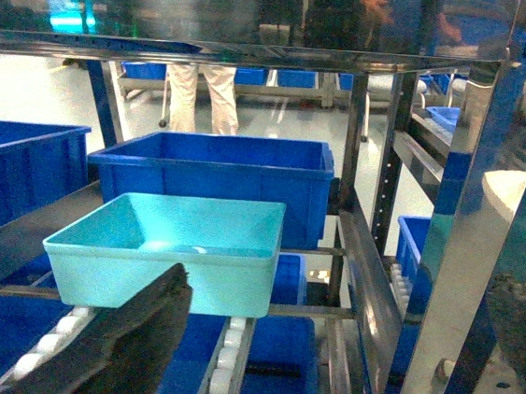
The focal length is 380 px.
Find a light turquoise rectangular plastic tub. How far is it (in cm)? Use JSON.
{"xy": [149, 241], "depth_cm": 75.0}
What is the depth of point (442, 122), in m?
0.93
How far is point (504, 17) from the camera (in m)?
0.17
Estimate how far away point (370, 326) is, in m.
0.53
